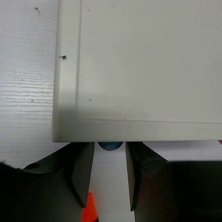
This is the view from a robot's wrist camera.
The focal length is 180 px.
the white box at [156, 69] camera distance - 9.2 cm
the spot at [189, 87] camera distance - 9.7 cm
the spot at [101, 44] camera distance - 8.4 cm
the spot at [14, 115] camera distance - 21.8 cm
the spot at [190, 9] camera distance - 10.1 cm
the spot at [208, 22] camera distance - 10.5 cm
